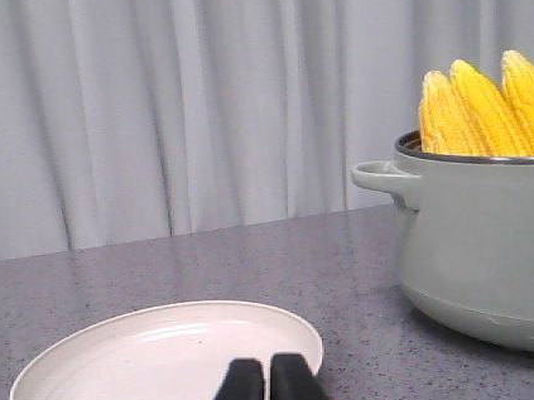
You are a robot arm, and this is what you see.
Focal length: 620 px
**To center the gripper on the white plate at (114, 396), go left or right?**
left

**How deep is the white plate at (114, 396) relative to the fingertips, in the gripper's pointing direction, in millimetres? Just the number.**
245

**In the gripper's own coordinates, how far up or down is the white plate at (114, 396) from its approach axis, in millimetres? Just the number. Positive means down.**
174

